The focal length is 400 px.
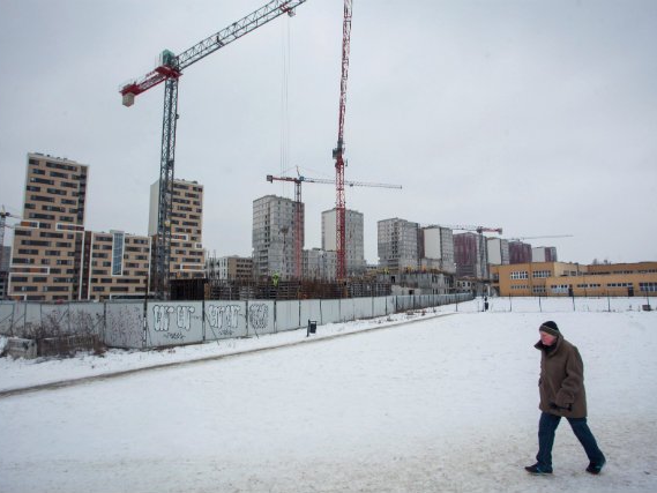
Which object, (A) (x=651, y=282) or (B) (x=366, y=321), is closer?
(B) (x=366, y=321)

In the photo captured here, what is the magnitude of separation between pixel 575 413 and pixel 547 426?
0.38m

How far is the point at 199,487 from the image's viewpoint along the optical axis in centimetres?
485

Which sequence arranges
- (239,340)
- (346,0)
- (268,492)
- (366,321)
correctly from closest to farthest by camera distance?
(268,492), (239,340), (366,321), (346,0)

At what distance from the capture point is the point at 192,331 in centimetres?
1982

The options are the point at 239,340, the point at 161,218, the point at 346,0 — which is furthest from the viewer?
the point at 346,0

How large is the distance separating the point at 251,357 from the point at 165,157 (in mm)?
39578

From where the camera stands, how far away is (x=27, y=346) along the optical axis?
15.9 m

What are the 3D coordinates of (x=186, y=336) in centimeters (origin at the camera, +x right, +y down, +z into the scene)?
(-687, 438, 1956)

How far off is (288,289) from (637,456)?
1489 inches

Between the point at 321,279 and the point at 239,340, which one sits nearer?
the point at 239,340

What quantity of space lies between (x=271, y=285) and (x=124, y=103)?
3313 centimetres

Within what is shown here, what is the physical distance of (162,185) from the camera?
1846 inches

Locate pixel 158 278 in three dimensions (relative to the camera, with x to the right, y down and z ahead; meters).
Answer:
(-17.70, 3.41, 42.20)

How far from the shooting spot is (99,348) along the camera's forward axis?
55.8ft

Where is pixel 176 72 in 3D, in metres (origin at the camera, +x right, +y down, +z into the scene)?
(-19.09, -21.80, 50.68)

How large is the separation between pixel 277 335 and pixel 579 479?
64.4ft

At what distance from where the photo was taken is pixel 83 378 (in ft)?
39.8

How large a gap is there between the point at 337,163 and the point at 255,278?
102 ft

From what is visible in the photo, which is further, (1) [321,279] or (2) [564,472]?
(1) [321,279]

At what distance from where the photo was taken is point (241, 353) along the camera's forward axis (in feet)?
53.2

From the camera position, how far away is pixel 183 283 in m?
34.9

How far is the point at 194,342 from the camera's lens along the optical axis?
19865 millimetres
